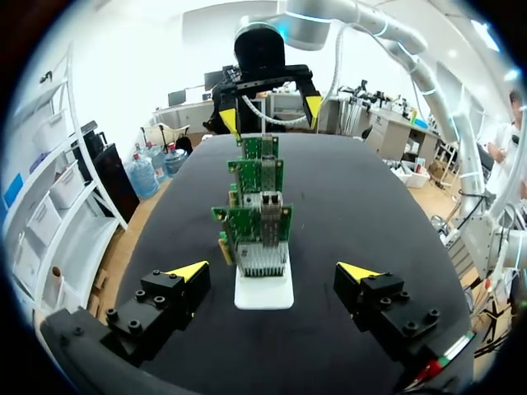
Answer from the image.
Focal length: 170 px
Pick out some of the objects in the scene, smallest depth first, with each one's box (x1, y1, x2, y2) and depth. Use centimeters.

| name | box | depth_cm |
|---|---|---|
| green circuit board | [212, 205, 292, 244] | 14.7 |
| green circuit board | [228, 159, 283, 194] | 20.4 |
| green circuit board | [237, 135, 279, 160] | 25.5 |
| blue water bottle | [129, 152, 159, 198] | 137.7 |
| blue water bottle | [165, 142, 188, 177] | 139.6 |
| white office desk | [366, 109, 441, 167] | 152.1 |
| blue water bottle | [144, 142, 167, 184] | 153.4 |
| white storage bin | [401, 160, 430, 188] | 159.0 |
| black computer monitor | [168, 90, 186, 107] | 198.9 |
| black computer monitor | [204, 71, 224, 91] | 201.5 |
| white office desk | [150, 97, 266, 133] | 266.8 |

